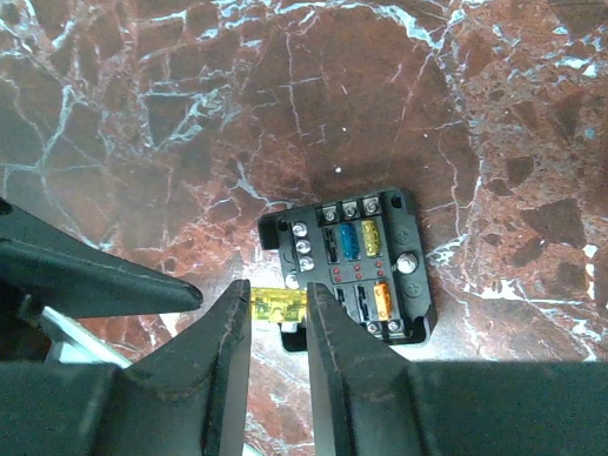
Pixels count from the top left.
**Okay, the point at column 588, row 252 versus the point at column 174, row 163: which one's closer to the camera?**
The point at column 588, row 252.

**How much distance lies between the point at column 348, row 403 and the point at column 174, row 163, point to point?**
11.8 inches.

**Of the point at column 345, row 245 and the point at column 348, row 403, which sits deeper in the scene?**
The point at column 345, row 245.

**The point at column 432, row 115 vs the point at column 262, row 348: is the first one farther from the camera? Yes or no?**
No.

**the camera and the point at column 581, row 265 less than 20 inches apart? Yes or no?**
Yes.

**Can you measure the point at column 262, row 348 to the point at column 432, row 115?**
7.2 inches.

